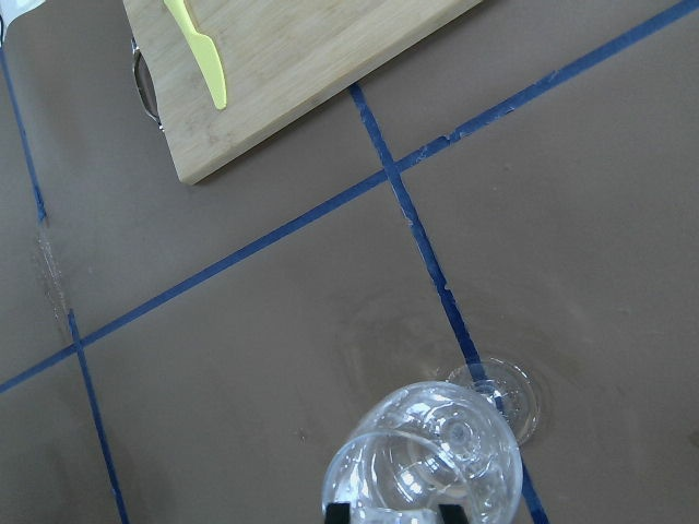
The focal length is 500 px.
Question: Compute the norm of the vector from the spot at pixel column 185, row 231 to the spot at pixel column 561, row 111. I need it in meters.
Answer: 0.351 m

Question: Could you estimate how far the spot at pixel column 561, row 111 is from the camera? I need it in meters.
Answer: 0.355 m

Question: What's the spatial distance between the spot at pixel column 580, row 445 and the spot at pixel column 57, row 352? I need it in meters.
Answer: 0.541 m

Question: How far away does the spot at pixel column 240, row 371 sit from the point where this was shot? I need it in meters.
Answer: 0.464 m

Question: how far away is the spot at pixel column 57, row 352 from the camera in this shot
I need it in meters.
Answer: 0.573 m

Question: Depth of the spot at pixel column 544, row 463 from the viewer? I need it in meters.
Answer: 0.351 m

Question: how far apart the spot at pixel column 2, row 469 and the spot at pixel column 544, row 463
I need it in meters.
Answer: 0.623 m

